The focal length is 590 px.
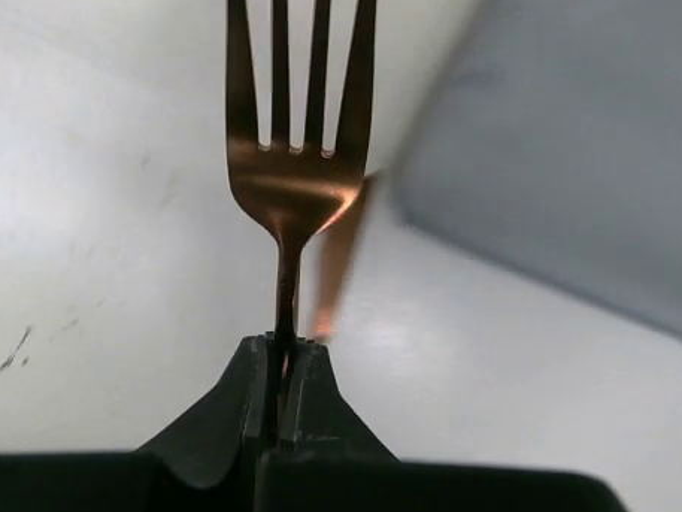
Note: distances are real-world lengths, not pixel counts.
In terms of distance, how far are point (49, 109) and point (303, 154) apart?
0.120m

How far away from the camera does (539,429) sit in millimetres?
302

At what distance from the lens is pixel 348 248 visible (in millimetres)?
239

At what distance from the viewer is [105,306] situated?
22.8 centimetres

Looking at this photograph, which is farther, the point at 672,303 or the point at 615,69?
the point at 672,303

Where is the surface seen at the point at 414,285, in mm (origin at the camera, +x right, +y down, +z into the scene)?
(31, 13, 252)

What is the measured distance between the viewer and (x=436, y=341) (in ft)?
0.875

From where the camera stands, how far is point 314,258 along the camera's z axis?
238 mm

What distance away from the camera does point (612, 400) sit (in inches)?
11.94

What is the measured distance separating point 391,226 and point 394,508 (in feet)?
0.686

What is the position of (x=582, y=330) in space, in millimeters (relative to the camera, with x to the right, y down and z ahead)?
(113, 35, 280)

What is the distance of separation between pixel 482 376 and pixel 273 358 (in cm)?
17.8

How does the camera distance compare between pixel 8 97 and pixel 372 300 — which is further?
pixel 372 300

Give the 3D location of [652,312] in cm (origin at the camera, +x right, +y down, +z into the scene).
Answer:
(14.5, 2.7, 28.0)

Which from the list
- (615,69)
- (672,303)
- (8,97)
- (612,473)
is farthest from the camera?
(612,473)

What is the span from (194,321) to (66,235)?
0.198 ft

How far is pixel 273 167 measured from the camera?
0.399 ft

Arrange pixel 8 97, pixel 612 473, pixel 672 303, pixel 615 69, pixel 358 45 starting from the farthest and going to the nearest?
pixel 612 473, pixel 672 303, pixel 615 69, pixel 8 97, pixel 358 45

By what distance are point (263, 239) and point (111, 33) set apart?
89 mm

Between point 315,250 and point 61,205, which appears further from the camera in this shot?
point 315,250

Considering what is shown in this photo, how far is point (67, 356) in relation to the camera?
0.233m

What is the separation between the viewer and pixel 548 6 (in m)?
0.211

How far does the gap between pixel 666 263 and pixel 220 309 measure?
19.8 cm
